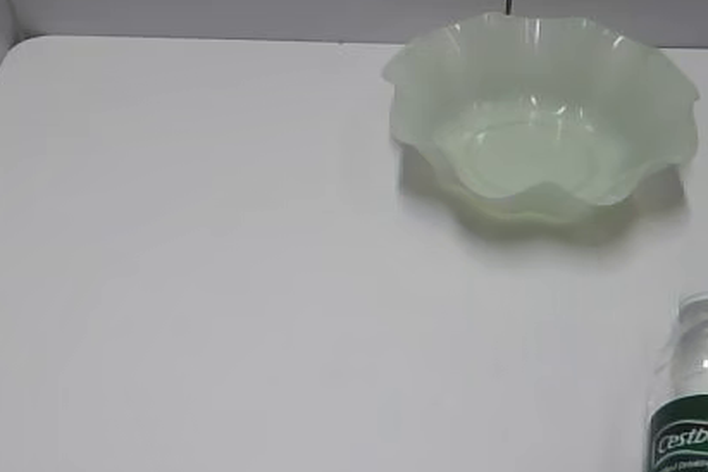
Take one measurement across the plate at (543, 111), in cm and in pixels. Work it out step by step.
Real size: about 20.0 cm
Edges: (389, 112), (696, 128)
Size in the image = sqrt((696 - 389)^2 + (128 - 112)^2) = 307 px
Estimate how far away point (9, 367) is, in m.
0.46
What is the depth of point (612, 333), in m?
0.49
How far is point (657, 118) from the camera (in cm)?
58.6
